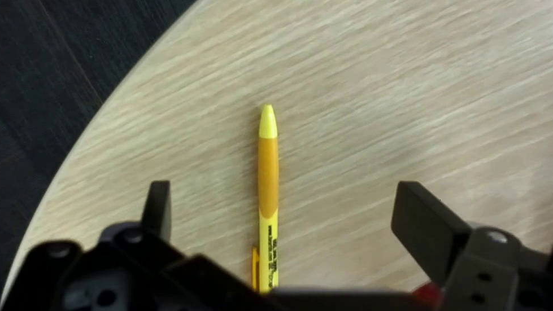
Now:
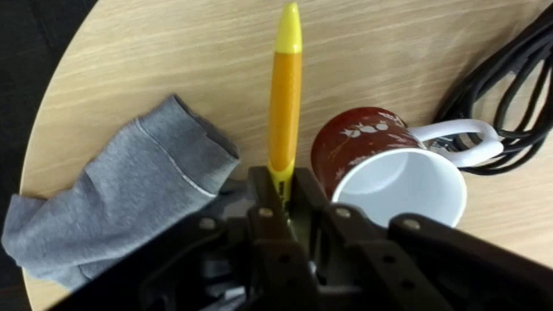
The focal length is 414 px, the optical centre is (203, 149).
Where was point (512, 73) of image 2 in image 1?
out of view
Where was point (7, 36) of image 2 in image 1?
out of view
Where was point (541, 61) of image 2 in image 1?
out of view
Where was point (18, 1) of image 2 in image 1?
out of view
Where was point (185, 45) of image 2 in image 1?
hidden
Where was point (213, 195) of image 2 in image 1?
out of view
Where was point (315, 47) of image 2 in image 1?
[360, 215]
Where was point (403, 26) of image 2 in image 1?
[487, 163]
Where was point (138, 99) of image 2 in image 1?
out of view
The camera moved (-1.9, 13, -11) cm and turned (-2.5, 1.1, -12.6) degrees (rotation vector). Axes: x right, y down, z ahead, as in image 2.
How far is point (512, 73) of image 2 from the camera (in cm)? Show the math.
In image 1: out of view, so can't triangulate
Depth ≈ 33.7 cm
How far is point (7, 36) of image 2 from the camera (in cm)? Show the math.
In image 1: out of view, so can't triangulate
Depth ≈ 102.6 cm
